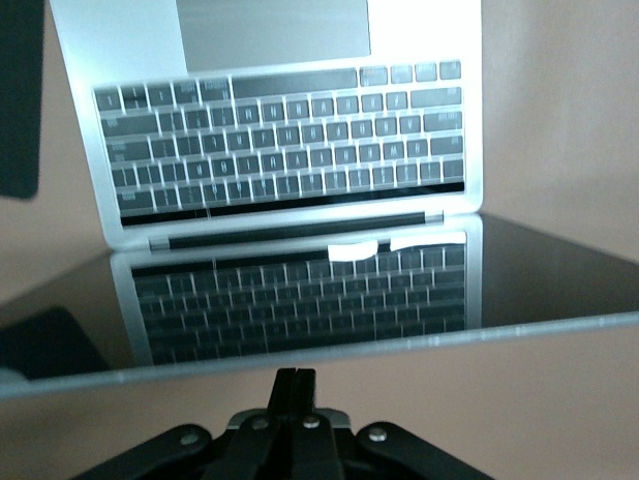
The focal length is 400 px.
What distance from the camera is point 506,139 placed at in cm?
32.0

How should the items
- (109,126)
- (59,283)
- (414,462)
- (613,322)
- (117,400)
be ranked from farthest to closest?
(117,400) > (59,283) > (109,126) > (613,322) > (414,462)

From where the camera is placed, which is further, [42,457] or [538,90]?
[42,457]

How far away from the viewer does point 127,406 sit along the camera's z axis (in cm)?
35.0

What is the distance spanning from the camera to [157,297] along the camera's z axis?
0.986 ft

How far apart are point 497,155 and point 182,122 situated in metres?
0.248

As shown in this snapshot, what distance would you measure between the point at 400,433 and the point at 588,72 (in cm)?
33.5

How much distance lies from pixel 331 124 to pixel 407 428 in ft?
0.928

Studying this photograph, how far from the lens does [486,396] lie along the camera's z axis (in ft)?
1.216

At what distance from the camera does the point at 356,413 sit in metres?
0.365

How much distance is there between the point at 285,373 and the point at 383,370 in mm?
223

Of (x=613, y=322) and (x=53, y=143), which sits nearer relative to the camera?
(x=613, y=322)

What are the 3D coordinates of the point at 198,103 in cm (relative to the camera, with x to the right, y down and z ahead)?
(-9.0, -10.0, 29.5)

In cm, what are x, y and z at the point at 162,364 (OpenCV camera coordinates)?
(-10.1, 8.1, 25.8)

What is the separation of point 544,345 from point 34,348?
41.2 cm

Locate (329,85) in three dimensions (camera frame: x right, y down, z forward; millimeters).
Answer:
(7, -115, 298)

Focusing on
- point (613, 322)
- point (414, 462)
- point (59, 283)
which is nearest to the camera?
point (414, 462)

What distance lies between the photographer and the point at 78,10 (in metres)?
0.277

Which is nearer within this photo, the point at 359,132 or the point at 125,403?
the point at 359,132

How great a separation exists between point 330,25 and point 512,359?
12.72 inches

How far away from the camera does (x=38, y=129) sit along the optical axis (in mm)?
297

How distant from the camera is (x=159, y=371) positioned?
0.216 metres

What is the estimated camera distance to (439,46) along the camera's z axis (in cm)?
29.7
